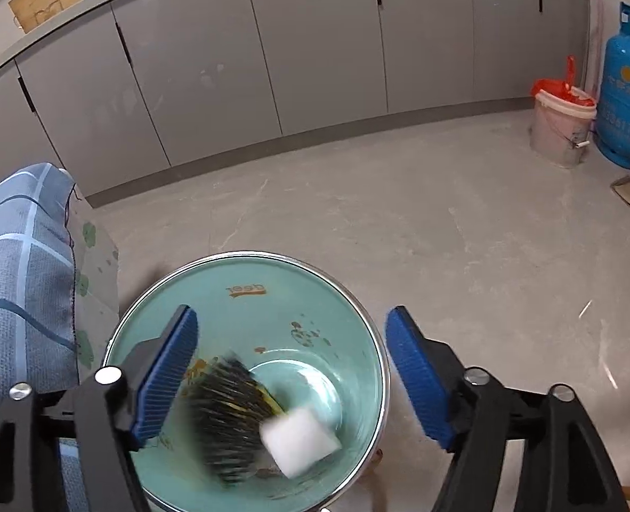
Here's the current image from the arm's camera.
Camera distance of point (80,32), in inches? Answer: 26in
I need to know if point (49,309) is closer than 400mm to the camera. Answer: yep
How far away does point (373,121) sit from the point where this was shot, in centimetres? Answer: 114cm
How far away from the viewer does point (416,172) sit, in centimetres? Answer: 100cm
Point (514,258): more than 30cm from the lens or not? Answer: yep
